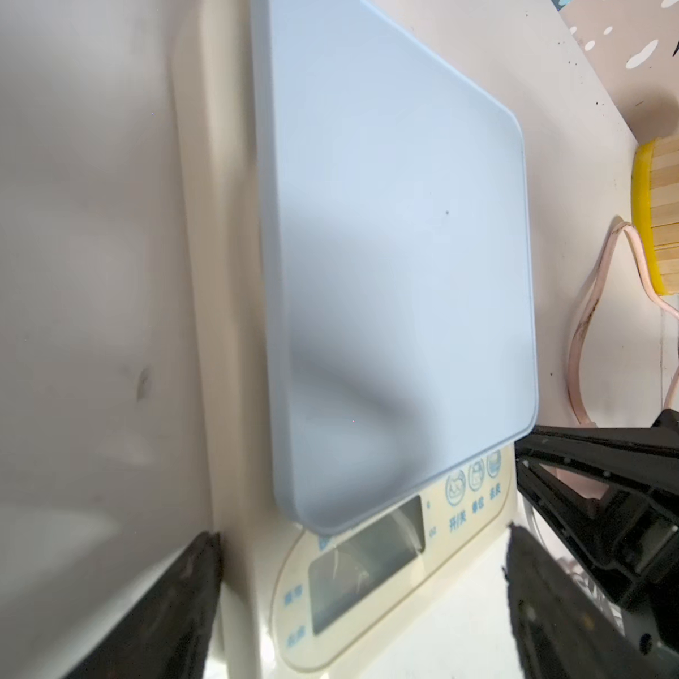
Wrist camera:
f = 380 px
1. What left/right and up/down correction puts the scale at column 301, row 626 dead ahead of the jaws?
Left 0.6 in, down 0.6 in.
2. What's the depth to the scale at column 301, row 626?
Roughly 3.7 in.
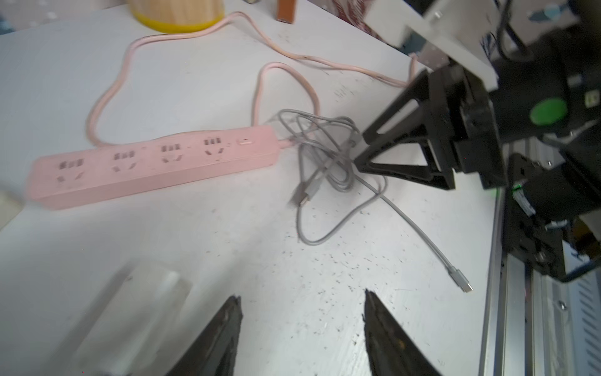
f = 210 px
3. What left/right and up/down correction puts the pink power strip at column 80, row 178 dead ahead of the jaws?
Left 7.9 in, up 0.2 in.
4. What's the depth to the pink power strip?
Roughly 7.6 in.
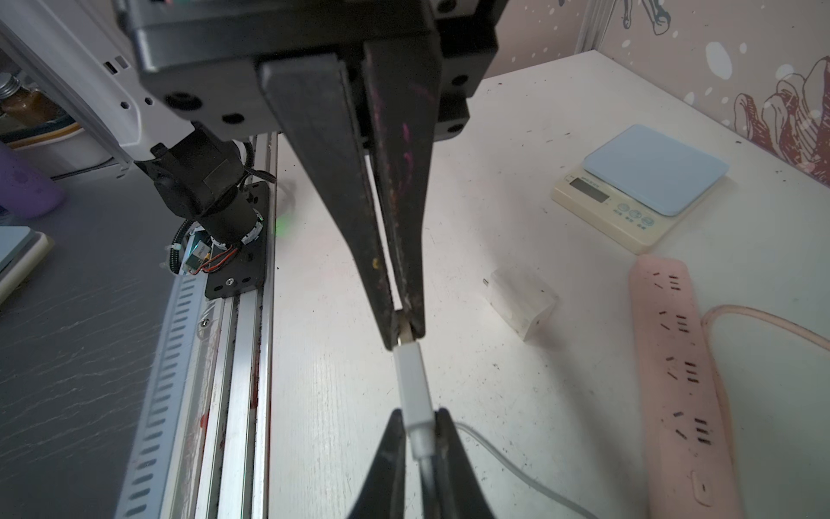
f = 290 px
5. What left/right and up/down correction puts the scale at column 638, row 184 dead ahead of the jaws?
Right 10.7 in, up 0.1 in.
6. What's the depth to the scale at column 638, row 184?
Roughly 14.2 in.
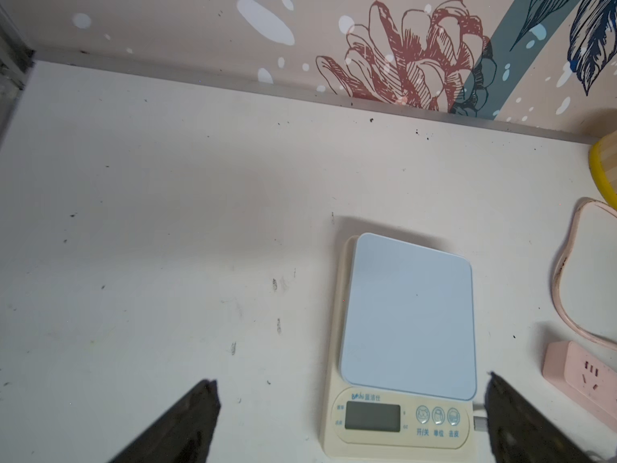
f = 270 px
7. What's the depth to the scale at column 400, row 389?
Roughly 9.0 in.
